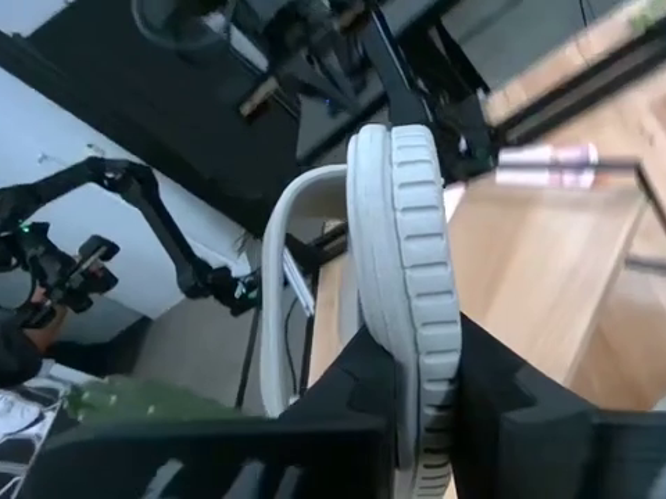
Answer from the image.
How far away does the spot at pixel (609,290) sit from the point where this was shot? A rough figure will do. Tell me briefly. Close to 34 cm.
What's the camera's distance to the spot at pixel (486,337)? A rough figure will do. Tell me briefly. The spot at pixel (486,337) sits about 8 cm away.
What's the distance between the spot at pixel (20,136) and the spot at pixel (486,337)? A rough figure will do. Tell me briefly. Roughly 339 cm.
